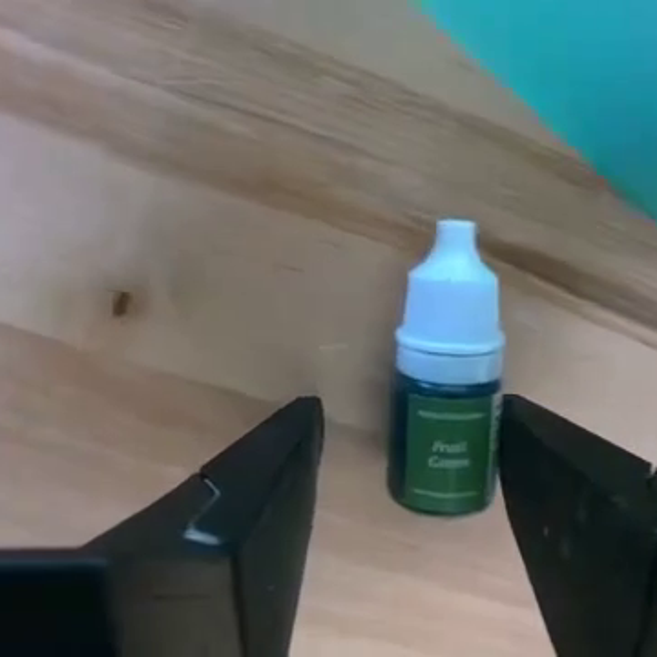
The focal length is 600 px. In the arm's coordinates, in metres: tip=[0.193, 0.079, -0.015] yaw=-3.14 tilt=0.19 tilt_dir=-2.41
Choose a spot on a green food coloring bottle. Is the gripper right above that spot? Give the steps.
Green food coloring bottle: pixel (446, 406)
Where the gripper would land: (417, 426)
Offset right in the picture ≈ 0.000 m
Offset up in the picture ≈ 0.009 m
Picture right, in the arm's axes = (cos(yaw), sin(yaw)) = (cos(-3.14), sin(-3.14)) = (-1.000, -0.002)
Picture up, in the arm's axes = (-sin(yaw), cos(yaw)) = (0.002, -1.000)
Move = offset right × picture right + offset up × picture up = 0.000 × (-1.000, -0.002) + 0.009 × (0.002, -1.000) = (0.000, -0.009) m
New position = tip + move = (0.193, 0.079) + (0.000, -0.009) = (0.193, 0.070) m
Distance to move = √(0.000² + (-0.009)²) = 0.009 m
Lined up (within 0.02 m)? 0.009 < 0.02, so yes
